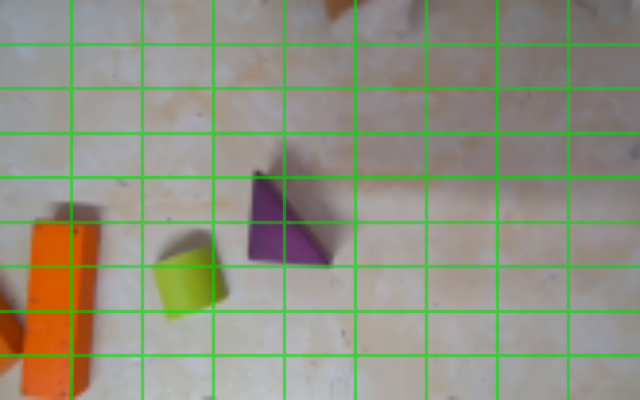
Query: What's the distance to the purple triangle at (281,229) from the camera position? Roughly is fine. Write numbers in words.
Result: Nineteen centimetres
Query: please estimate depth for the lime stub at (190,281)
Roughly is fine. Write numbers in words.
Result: Twenty-one centimetres
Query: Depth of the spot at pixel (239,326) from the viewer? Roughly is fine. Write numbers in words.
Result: Twenty-two centimetres
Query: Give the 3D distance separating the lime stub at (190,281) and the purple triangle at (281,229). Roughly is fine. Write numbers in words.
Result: Six centimetres
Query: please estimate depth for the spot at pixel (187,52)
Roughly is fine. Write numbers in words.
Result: Twenty-three centimetres
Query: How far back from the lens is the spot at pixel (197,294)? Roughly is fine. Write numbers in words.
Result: Twenty-one centimetres
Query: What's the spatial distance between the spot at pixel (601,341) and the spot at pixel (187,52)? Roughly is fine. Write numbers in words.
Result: Twenty-eight centimetres
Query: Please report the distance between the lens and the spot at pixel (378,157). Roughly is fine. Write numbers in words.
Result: Twenty-two centimetres
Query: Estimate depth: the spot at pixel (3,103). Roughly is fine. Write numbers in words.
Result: Twenty-three centimetres
